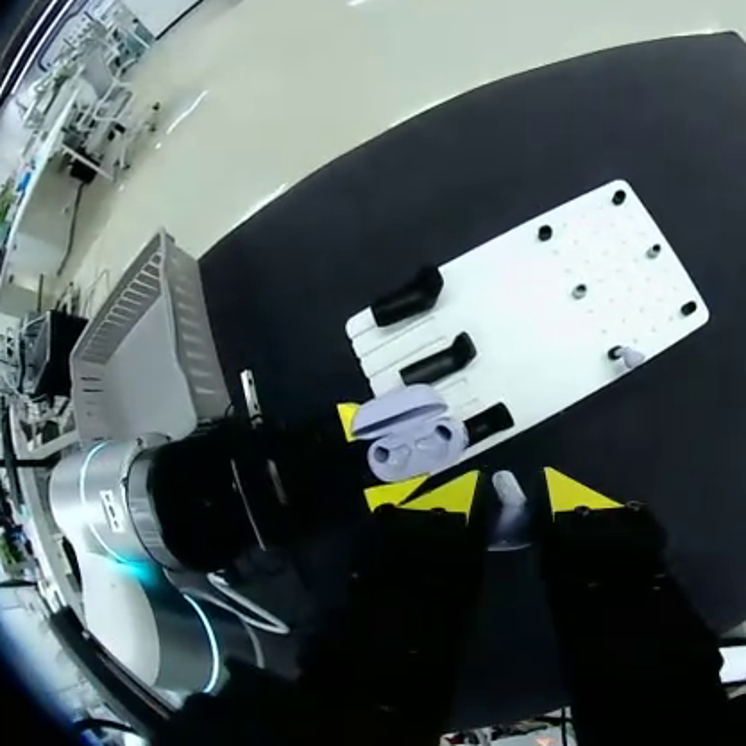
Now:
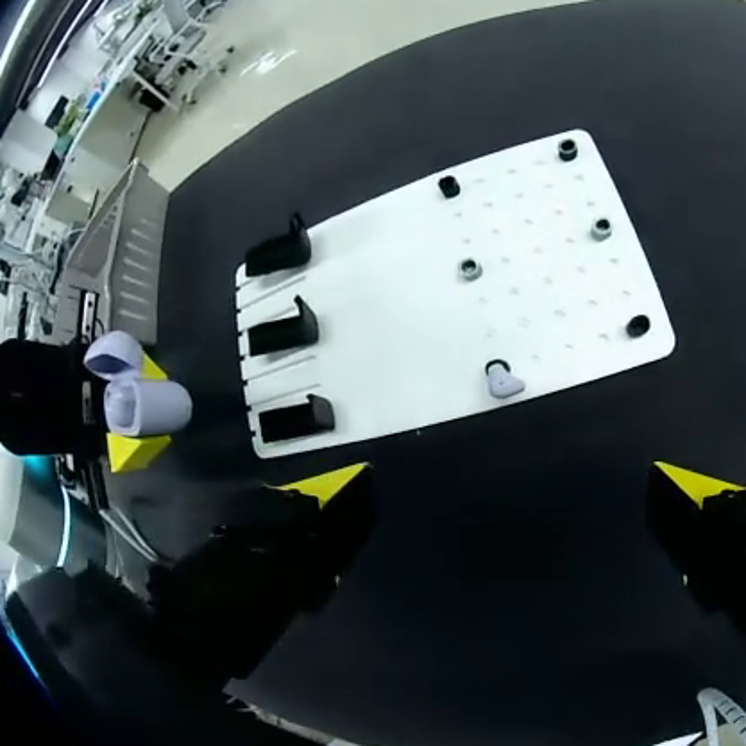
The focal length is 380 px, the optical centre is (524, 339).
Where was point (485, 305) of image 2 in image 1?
[594, 313]
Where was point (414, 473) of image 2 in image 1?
[572, 439]
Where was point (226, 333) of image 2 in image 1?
[345, 382]
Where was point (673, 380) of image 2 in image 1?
[714, 337]
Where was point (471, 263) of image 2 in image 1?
[582, 287]
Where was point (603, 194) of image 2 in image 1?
[648, 226]
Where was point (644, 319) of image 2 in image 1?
[693, 303]
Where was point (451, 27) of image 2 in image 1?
[479, 86]
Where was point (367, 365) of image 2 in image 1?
[518, 373]
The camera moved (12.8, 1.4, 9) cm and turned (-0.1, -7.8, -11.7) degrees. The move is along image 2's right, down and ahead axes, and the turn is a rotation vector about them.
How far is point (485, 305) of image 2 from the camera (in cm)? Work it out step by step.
Match in image 1: (594, 313)
Lens distortion: small
With the camera's turn undone = (594, 313) rotated by (0.1, 7.8, 11.7) degrees = (653, 332)
Shift in x = 653 - 485 = 168 px
Pixels from centre = 653 - 524 = 129 px
Depth = (focal length · move right - pixels from centre · move ahead) / shift = (380 · 12.8 - 129 · 9) / 168 = (4864 - 1161) / 168 = 3703 / 168 = 22.0 cm
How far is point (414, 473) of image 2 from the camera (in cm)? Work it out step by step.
Match in image 1: (572, 439)
Lens distortion: too large to triangulate
Estimated depth ≈ 20.9 cm
